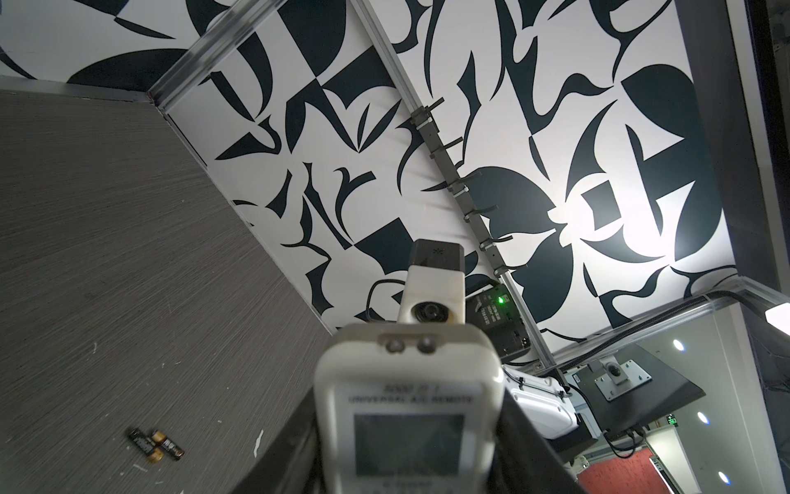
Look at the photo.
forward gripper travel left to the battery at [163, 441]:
0.133 meters
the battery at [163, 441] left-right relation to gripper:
Left
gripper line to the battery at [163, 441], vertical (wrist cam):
Down by 0.263 meters
